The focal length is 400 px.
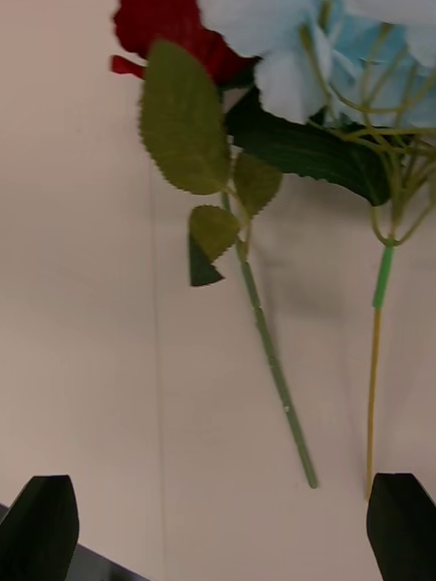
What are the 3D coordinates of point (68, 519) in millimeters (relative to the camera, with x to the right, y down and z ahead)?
(-36, 55, 94)

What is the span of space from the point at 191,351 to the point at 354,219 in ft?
0.46

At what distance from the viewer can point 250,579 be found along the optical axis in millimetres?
312

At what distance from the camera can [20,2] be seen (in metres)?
0.26

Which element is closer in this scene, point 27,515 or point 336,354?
point 27,515

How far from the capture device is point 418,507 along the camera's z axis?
9.3cm

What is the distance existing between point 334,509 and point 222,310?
0.15m

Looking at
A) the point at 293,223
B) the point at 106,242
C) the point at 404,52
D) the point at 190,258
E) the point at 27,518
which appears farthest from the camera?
the point at 106,242

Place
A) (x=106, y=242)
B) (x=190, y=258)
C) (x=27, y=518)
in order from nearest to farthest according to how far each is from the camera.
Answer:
(x=27, y=518), (x=190, y=258), (x=106, y=242)

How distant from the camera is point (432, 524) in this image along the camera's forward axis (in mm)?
88

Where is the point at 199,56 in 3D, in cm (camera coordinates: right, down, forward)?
(-0.8, -9.8, 16.3)

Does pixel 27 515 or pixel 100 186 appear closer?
pixel 27 515

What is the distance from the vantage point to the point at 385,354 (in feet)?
0.73

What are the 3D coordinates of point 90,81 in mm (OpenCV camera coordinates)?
(-83, -137, 256)

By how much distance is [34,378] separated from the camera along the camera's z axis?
36.3 centimetres

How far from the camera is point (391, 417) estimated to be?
0.23 m

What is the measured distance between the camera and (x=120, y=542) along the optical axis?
0.37 m

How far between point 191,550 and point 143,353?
0.18m

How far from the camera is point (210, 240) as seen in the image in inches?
6.83

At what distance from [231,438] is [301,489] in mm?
58

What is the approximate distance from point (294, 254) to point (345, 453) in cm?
13.0

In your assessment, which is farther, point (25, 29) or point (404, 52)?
point (25, 29)

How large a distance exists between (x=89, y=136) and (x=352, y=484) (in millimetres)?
287
